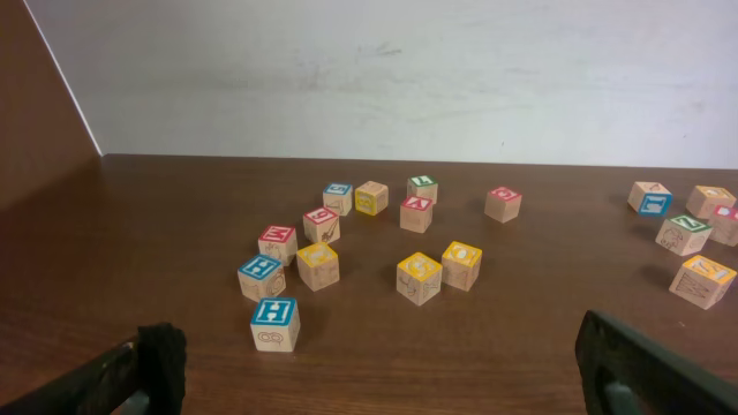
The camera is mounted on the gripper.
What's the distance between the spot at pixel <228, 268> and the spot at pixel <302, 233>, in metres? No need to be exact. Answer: It comes to 0.09 m.
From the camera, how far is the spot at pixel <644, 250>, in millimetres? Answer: Roughly 407 mm from the viewpoint.
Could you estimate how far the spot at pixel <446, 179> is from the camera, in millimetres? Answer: Somewhere near 569 mm.
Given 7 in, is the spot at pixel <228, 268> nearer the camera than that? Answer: no
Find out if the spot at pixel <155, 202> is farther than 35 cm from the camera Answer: yes
